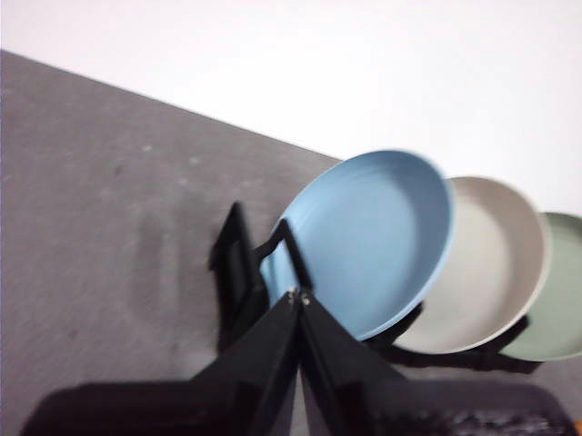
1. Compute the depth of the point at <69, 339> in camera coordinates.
approx. 11.7 in
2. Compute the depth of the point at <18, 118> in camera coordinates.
approx. 19.6 in
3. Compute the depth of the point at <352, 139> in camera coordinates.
approx. 34.3 in
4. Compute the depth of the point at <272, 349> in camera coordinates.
approx. 3.6 in
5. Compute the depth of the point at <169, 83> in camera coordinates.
approx. 28.4 in
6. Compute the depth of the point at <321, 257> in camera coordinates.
approx. 16.5 in
